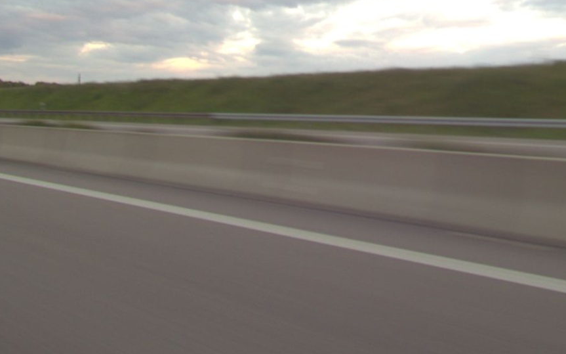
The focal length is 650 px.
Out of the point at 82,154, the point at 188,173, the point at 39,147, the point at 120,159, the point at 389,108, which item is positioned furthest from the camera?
the point at 389,108

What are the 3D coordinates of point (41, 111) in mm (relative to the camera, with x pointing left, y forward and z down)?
(24069, 69338, -6588)

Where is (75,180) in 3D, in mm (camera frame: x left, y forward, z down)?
(3866, 13047, 30)

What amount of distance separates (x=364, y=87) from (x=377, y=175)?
32.9m

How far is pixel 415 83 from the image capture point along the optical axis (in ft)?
124

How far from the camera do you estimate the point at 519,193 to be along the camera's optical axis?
651cm

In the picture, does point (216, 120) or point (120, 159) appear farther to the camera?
point (216, 120)

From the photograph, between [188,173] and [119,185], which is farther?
[119,185]

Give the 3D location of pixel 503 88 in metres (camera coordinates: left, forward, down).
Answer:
(-11.29, 32.23, -4.30)

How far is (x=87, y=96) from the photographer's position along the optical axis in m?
66.9

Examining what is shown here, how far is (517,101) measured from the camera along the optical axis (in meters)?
31.0

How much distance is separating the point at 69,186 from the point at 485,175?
800cm

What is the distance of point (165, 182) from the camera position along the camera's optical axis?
1119cm

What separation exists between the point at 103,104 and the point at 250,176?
5560 centimetres

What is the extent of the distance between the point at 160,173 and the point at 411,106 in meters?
26.0

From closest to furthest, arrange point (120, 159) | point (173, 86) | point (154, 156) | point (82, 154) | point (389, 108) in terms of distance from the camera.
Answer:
1. point (154, 156)
2. point (120, 159)
3. point (82, 154)
4. point (389, 108)
5. point (173, 86)

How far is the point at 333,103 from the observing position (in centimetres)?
4046

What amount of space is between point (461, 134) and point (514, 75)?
224 inches

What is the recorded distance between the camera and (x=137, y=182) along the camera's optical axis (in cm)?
1183

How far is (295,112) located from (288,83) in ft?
16.2

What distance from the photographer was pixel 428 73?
38.4 metres

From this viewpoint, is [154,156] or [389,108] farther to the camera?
[389,108]

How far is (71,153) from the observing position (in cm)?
1414
